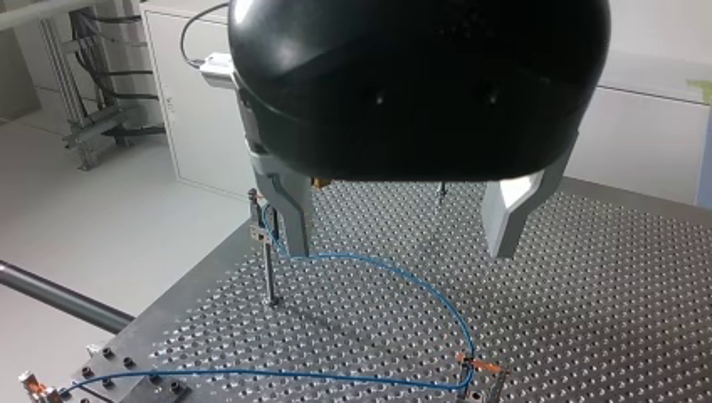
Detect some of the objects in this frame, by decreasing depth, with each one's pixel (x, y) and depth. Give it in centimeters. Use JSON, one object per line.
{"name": "metal frame", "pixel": [86, 136], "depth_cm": 210.4}
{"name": "metal post", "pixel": [61, 69], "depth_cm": 197.8}
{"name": "white cabinet", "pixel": [204, 123], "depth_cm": 190.4}
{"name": "white cabinet", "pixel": [649, 145], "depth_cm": 125.8}
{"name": "black metal bar", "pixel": [59, 298], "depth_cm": 69.5}
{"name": "metal post", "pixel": [271, 299], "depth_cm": 65.8}

